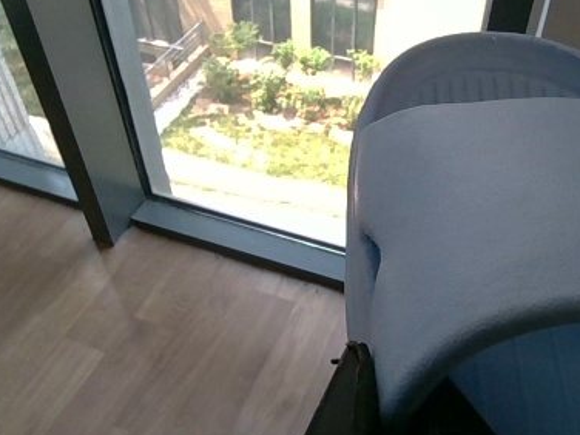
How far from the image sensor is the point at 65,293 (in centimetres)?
113.0

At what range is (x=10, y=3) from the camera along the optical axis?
38.29 inches

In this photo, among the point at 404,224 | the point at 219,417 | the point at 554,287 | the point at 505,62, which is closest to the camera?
the point at 554,287

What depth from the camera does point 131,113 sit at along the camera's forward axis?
4.056 feet

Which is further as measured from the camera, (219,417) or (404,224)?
(219,417)

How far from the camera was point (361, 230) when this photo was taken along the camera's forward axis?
12.3 centimetres

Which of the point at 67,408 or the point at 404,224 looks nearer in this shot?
the point at 404,224

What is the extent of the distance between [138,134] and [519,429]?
3.971 feet

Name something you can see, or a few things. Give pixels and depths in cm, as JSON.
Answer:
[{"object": "pale blue slide", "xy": [573, 224], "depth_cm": 8.5}]

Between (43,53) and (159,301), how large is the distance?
45.5 cm

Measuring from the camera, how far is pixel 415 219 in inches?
4.03

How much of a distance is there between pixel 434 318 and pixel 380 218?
0.120 ft

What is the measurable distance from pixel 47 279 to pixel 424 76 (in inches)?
43.67

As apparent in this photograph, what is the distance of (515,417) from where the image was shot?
0.146 metres

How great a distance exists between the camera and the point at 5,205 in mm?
1317

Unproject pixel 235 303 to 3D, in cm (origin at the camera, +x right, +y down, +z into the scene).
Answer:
(-9.5, 15.1, 108.9)

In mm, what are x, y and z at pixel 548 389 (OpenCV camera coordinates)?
(65, 43, 150)

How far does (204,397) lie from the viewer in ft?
3.142
